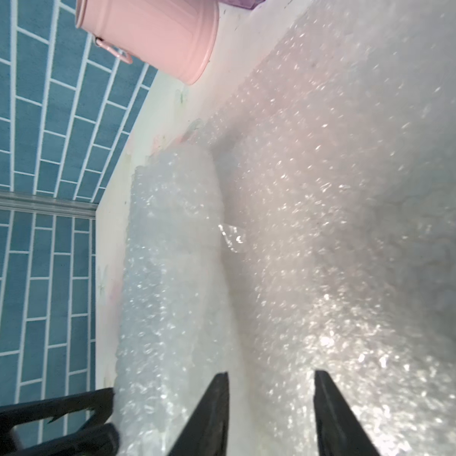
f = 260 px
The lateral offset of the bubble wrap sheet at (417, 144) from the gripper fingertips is 7.2 centimetres to the right.
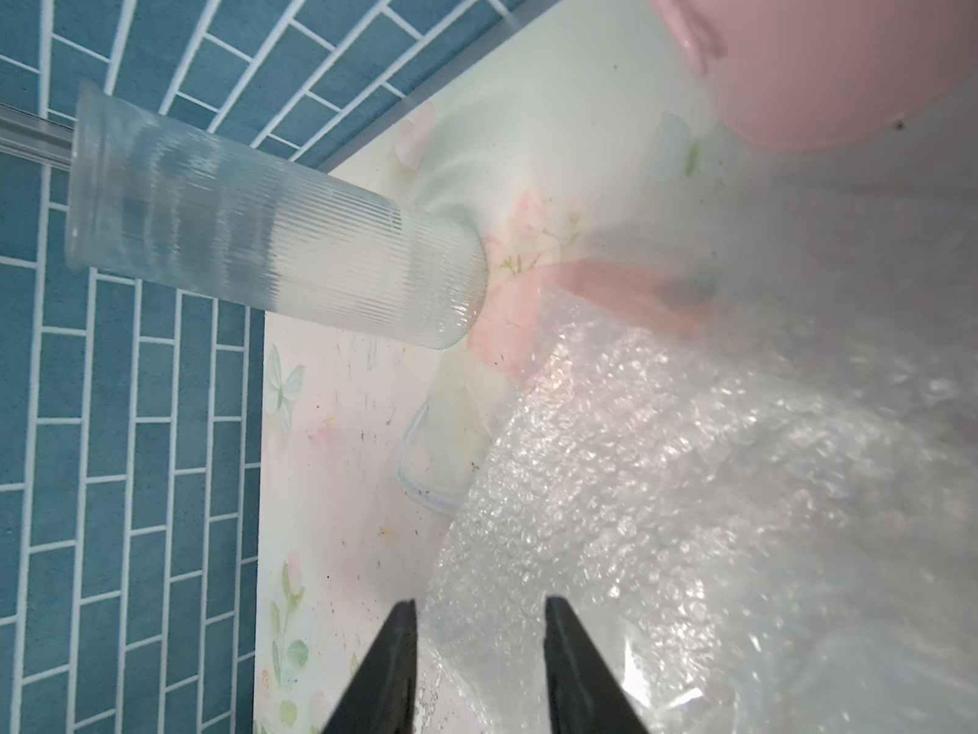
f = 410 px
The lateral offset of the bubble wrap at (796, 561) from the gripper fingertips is 12.7 centimetres to the right.
